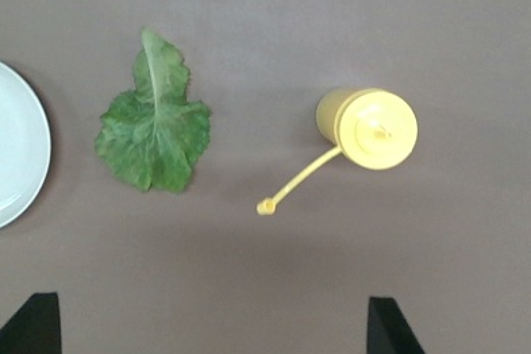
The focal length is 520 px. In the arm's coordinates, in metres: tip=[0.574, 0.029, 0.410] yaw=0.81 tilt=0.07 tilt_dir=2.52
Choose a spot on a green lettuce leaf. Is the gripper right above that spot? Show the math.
Green lettuce leaf: pixel (153, 130)
Where the gripper would land: (243, 157)
Gap right in the picture ≈ -0.095 m
Gap up in the picture ≈ 0.033 m
Picture right, in the arm's axes = (cos(yaw), sin(yaw)) = (cos(0.81), sin(0.81)) = (0.689, 0.724)
Picture up, in the arm's axes = (-sin(yaw), cos(yaw)) = (-0.724, 0.689)
Move = gap right × picture right + gap up × picture up = -0.095 × (0.689, 0.724) + 0.033 × (-0.724, 0.689) = (-0.089, -0.046) m
New position = tip + move = (0.574, 0.029) + (-0.089, -0.046) = (0.485, -0.017) m
Distance to move = √((-0.089)² + (-0.046)²) = 0.100 m
Lined up (within 0.02 m)? 0.100 ≥ 0.02, so no
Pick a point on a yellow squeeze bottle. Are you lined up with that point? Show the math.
Yellow squeeze bottle: pixel (368, 130)
Where the gripper would land: (243, 157)
Gap right in the picture ≈ 0.100 m
Gap up in the picture ≈ 0.040 m
Picture right, in the arm's axes = (cos(yaw), sin(yaw)) = (cos(0.81), sin(0.81)) = (0.689, 0.724)
Picture up, in the arm's axes = (-sin(yaw), cos(yaw)) = (-0.724, 0.689)
Move = gap right × picture right + gap up × picture up = 0.100 × (0.689, 0.724) + 0.040 × (-0.724, 0.689) = (0.040, 0.100) m
New position = tip + move = (0.574, 0.029) + (0.040, 0.100) = (0.614, 0.129) m
Distance to move = √(0.040² + 0.100²) = 0.108 m
Lined up (within 0.02 m)? 0.108 ≥ 0.02, so no
